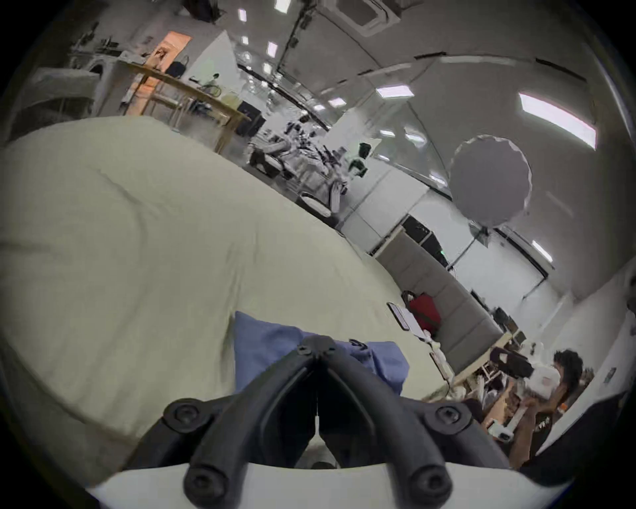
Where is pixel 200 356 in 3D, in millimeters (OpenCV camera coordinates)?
(-137, 118, 171)

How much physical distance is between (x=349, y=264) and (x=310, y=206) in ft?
6.206

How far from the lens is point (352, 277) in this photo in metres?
0.788

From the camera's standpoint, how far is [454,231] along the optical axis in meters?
6.153

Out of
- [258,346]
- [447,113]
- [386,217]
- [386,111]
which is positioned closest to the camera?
[258,346]

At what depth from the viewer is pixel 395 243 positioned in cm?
149.2

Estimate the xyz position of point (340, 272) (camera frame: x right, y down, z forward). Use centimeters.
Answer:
(9.0, 6.9, 73.9)

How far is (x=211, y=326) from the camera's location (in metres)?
0.213

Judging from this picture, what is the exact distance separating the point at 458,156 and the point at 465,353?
1648 millimetres

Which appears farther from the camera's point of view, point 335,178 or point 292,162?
point 292,162

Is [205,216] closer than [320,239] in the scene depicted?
Yes

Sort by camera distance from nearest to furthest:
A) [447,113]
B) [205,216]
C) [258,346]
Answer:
[258,346] → [205,216] → [447,113]

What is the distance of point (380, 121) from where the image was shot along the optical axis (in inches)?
199.87

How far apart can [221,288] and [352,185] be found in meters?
4.170

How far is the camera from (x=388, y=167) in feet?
11.234

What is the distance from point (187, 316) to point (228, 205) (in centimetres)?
40.6

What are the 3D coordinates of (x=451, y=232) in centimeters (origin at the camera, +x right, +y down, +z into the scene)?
(532.0, -90.1, 623.1)

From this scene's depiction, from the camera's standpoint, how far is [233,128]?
4.493 ft

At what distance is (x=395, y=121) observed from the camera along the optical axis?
6.149m

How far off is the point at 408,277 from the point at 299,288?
1081mm

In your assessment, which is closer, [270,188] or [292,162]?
[270,188]

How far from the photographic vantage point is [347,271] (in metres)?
0.803

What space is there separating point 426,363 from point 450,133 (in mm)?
7547
